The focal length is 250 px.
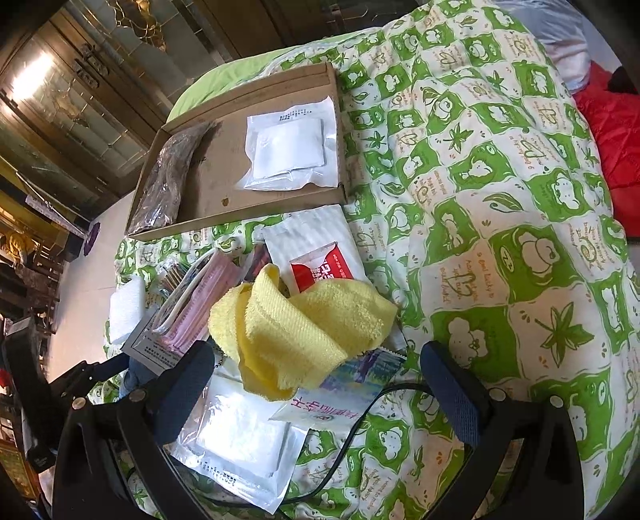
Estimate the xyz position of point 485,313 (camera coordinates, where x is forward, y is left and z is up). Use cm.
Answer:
(9.5, -7.8, -2.0)

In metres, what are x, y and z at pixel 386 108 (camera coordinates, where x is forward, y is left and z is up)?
(0.236, -0.081, 0.190)

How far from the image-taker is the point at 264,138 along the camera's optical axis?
253 mm

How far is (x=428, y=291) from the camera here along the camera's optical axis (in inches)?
5.16

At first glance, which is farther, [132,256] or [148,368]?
[132,256]

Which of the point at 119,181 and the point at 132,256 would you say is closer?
the point at 132,256

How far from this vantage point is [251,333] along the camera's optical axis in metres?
0.13

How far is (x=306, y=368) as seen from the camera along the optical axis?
0.12m

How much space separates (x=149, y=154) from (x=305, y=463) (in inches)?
17.73

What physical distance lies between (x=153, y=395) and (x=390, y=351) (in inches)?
5.60

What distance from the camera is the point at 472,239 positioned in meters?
0.12

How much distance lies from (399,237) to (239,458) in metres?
0.23

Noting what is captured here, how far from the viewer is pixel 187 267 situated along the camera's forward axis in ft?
0.82

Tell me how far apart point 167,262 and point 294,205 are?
180 mm

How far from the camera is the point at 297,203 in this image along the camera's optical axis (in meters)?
0.21

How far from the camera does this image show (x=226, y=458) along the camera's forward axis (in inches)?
6.29

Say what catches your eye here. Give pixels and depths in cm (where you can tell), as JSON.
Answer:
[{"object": "sealed white packet", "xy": [240, 440], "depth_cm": 16.4}, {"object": "pink pack", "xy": [196, 304], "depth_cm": 17.4}, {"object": "shallow cardboard tray", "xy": [240, 208]}, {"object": "black cable", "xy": [344, 448]}, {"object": "yellow cloth", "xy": [304, 320], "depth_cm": 12.4}]

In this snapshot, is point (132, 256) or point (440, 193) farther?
point (132, 256)
